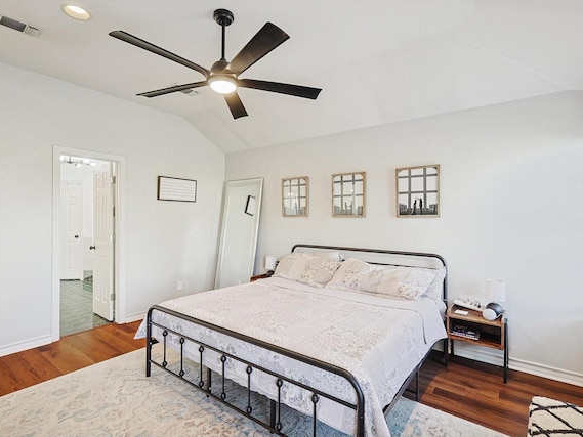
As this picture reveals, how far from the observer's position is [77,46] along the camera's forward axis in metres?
2.87

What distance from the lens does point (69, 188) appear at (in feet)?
22.3

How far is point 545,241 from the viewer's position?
289 centimetres

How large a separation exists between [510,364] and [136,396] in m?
3.39

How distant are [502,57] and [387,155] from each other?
4.64ft

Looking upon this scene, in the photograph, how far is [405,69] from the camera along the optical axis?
3.04 metres

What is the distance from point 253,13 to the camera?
2348 mm

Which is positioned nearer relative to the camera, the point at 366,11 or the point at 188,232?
the point at 366,11

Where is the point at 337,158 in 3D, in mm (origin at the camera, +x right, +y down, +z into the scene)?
(614, -808, 4215)

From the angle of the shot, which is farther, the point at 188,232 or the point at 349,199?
the point at 188,232

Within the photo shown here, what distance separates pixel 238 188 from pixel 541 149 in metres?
4.03

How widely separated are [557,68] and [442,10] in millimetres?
1184

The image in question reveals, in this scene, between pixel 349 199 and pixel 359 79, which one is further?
pixel 349 199

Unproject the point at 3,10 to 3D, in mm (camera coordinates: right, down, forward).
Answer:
(-2187, -1579, 2364)

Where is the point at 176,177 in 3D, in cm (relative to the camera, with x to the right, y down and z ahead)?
(-176, -63, 482)

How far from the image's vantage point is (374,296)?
3167 millimetres

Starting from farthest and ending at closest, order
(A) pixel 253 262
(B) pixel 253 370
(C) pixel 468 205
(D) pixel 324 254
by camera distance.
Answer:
1. (A) pixel 253 262
2. (D) pixel 324 254
3. (C) pixel 468 205
4. (B) pixel 253 370

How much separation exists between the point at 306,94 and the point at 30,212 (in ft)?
10.6

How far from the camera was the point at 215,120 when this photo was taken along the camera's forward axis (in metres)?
4.75

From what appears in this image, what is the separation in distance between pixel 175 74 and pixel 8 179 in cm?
205

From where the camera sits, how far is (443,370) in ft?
9.98

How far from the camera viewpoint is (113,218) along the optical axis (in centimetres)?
425

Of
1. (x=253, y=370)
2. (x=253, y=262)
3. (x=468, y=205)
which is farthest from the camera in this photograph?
(x=253, y=262)
